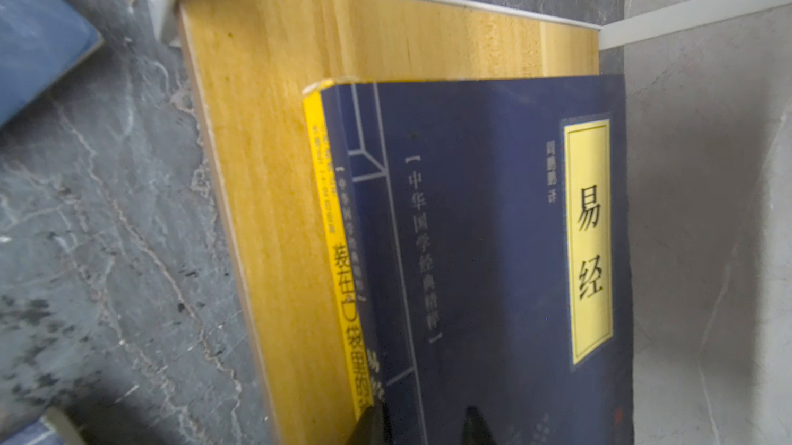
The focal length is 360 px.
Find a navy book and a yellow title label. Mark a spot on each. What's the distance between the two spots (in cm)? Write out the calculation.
Navy book: at (472, 175), depth ~ 10.4 cm
Yellow title label: at (586, 137), depth ~ 13.9 cm
Offset across the image ~ 5.2 cm
Depth offset = 13.9 - 10.4 = 3.5 cm
Straight-line distance = sqrt(offset across the image**2 + depth offset**2) = sqrt(5.2**2 + 3.5**2) = 6.3 cm
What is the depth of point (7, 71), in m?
0.078
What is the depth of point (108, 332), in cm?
10.2
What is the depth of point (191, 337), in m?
0.115
